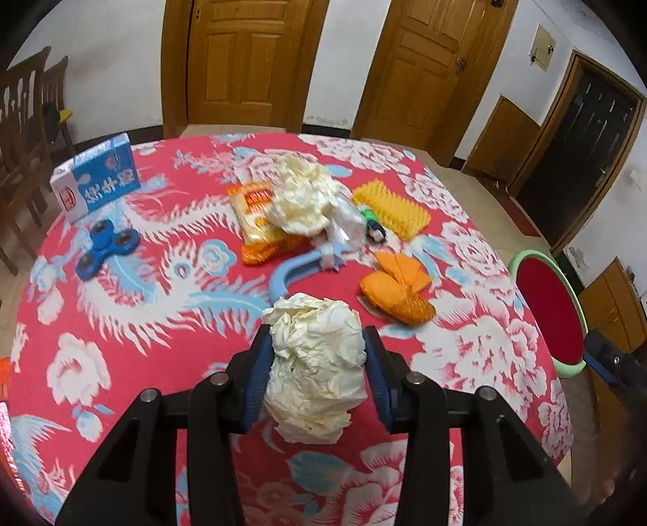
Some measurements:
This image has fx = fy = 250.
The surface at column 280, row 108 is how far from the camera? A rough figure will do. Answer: approx. 154 cm
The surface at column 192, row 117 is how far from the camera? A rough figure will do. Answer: approx. 149 cm
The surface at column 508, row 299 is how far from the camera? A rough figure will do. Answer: approx. 23 cm
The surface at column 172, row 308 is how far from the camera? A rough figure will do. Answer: approx. 16 cm
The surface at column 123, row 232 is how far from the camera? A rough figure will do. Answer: approx. 18 cm
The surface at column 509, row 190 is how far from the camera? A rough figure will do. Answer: approx. 201 cm
